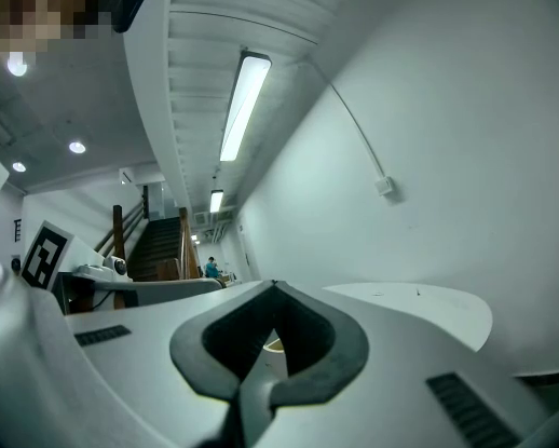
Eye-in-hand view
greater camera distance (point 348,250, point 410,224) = point 348,250
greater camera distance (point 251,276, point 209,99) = point 251,276
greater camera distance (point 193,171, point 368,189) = point 193,171
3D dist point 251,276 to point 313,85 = 413.8 cm
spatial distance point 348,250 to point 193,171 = 236.0 cm
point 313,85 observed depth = 104.2 cm
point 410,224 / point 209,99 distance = 182.2 cm
